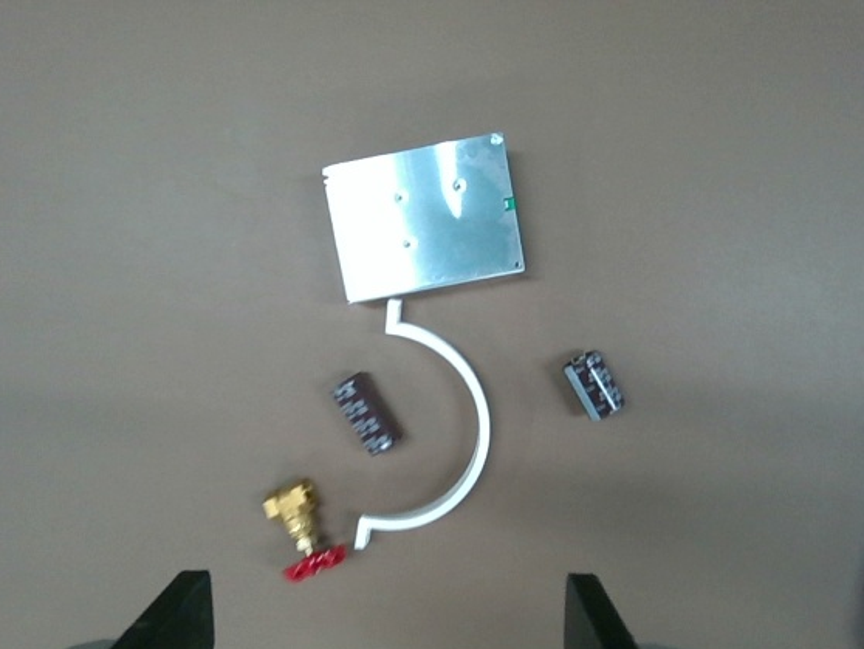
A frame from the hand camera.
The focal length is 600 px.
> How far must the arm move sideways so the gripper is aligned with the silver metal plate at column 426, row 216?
10 mm right
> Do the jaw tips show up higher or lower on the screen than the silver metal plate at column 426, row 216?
lower
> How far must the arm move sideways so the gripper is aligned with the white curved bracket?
21 mm right
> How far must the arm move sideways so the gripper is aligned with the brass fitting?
97 mm left
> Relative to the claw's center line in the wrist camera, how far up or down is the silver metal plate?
154 mm up
